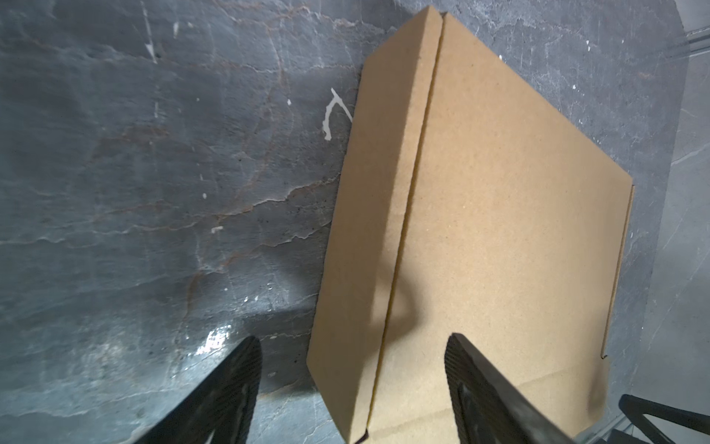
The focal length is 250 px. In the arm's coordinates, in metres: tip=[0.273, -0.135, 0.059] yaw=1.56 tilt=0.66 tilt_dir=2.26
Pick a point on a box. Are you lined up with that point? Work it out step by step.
Box: pixel (484, 202)
Spot straight below the gripper: (354, 352)
Offset right in the image ~ 0.065 m
Offset up in the image ~ 0.053 m
Image right, in the arm's axes = (cos(yaw), sin(yaw)) = (cos(1.56), sin(1.56)) = (0.011, 1.000)
Image up, in the arm's axes = (-sin(yaw), cos(yaw)) = (-1.000, 0.011)
Move = offset right * image right + offset up * image up = 0.065 * (0.011, 1.000) + 0.053 * (-1.000, 0.011) = (-0.052, 0.066) m
Target = tip + move = (0.273, -0.135) + (-0.052, 0.066) = (0.221, -0.069) m
Distance to move = sqrt((-0.052)**2 + 0.066**2) = 0.084 m
Lined up (within 0.02 m)? 0.084 >= 0.02, so no
